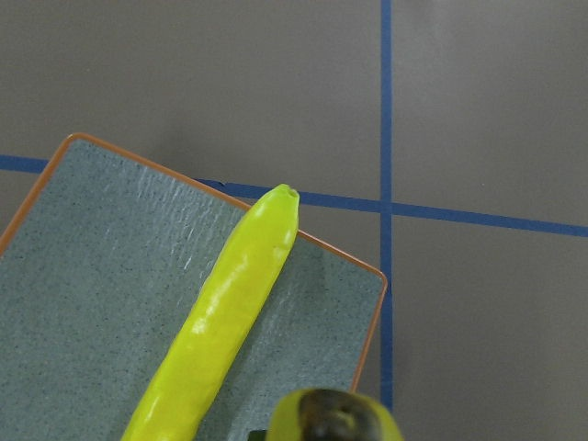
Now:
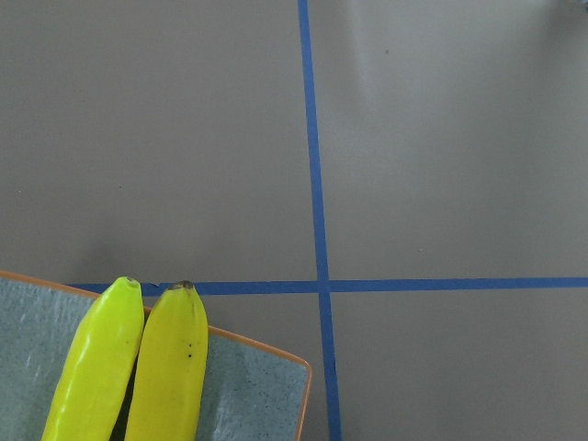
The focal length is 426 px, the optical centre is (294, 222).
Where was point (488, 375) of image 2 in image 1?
[533, 312]
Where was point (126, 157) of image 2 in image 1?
[197, 49]
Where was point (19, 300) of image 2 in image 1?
[106, 171]
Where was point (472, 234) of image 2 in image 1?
[532, 175]
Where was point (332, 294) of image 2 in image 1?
[393, 216]
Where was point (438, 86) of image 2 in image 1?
[514, 20]
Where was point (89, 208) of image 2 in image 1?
[159, 97]
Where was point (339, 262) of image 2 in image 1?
[402, 185]
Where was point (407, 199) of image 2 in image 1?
[473, 132]
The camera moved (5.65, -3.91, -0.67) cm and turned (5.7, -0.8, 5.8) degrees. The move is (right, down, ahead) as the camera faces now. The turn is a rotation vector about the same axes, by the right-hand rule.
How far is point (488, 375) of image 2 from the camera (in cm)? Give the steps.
Match in image 1: (533, 312)
Lens distortion: small
Corrected for the turn = (533, 312) rotated by (-5.7, 0.8, -5.8) degrees = (557, 332)
Shift in x = 557 - 488 = 69 px
Pixels from centre = 557 - 294 = 263 px
Depth = (focal length · move right - pixels from centre · move ahead) / shift = (426 · 5.65 - 263 · (-0.67)) / 69 = (2406.9 - (-176.21)) / 69 = 2583.11 / 69 = 37.4 cm
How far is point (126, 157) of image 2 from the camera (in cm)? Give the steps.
Match in image 1: (197, 49)
Lens distortion: small
Corrected for the turn = (197, 49) rotated by (-5.7, 0.8, -5.8) degrees = (192, 107)
Shift in x = 192 - 126 = 66 px
Pixels from centre = 192 - 294 = -102 px
Depth = (focal length · move right - pixels from centre · move ahead) / shift = (426 · 5.65 - (-102) · (-0.67)) / 66 = (2406.9 - 68.34) / 66 = 2338.56 / 66 = 35.4 cm
